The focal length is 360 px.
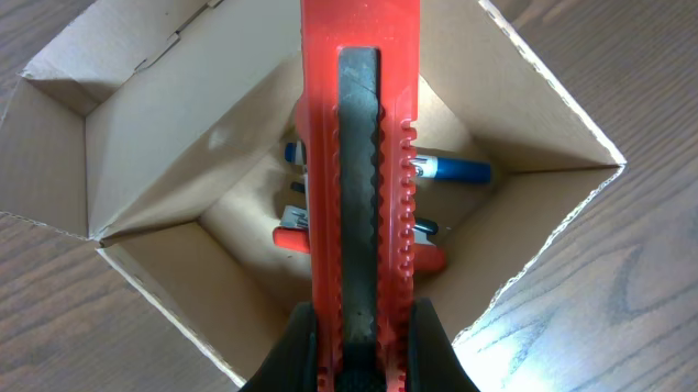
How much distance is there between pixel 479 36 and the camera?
167 mm

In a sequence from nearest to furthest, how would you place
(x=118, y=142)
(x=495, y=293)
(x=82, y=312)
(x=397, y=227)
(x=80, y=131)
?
(x=397, y=227)
(x=495, y=293)
(x=118, y=142)
(x=80, y=131)
(x=82, y=312)

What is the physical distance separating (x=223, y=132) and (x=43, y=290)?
0.192 meters

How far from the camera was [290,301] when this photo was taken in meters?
0.246

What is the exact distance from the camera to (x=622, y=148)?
0.261 meters

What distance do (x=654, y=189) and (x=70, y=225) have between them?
1.191 feet

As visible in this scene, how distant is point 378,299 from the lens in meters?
0.082

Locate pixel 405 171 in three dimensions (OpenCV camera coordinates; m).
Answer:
(0.012, -0.005, 0.075)

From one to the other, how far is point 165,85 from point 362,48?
6.45 inches

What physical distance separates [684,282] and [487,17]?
10.56 inches

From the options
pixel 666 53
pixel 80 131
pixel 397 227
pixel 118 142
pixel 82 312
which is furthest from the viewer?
pixel 666 53

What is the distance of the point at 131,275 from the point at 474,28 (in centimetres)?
18.4

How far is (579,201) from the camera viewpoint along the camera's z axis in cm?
15.8

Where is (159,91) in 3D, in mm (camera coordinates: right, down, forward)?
(-102, -57, 193)

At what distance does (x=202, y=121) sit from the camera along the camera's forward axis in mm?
148

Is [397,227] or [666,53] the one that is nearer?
[397,227]

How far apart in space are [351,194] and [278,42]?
101 millimetres

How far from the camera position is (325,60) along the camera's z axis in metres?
0.071

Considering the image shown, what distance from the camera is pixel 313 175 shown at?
76 millimetres

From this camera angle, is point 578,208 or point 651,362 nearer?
point 578,208

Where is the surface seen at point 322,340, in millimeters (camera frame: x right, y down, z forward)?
(-6, 33, 82)

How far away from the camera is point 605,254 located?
262 millimetres

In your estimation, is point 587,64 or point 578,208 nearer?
point 578,208
